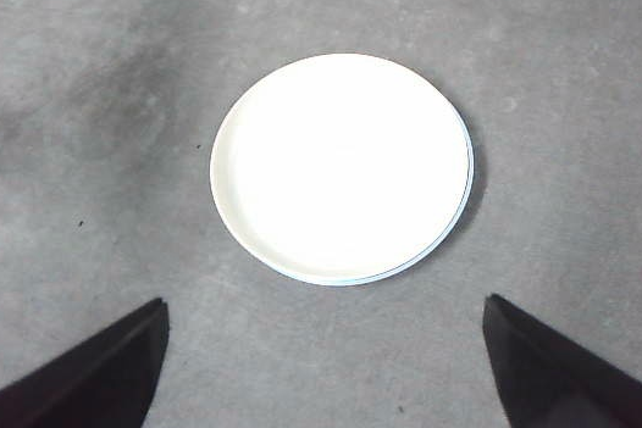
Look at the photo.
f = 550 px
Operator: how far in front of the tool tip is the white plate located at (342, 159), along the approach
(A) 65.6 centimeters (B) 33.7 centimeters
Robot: B
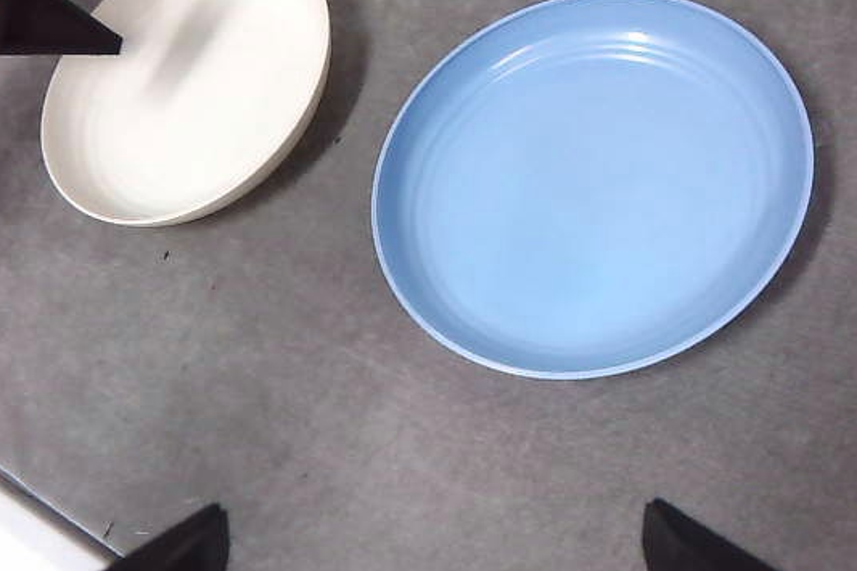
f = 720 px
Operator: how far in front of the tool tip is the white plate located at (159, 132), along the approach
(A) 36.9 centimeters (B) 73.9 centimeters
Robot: A
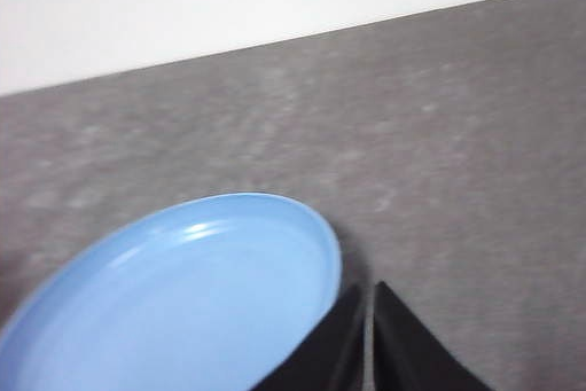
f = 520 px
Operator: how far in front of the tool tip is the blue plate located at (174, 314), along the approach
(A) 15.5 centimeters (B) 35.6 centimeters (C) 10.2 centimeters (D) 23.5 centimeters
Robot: A
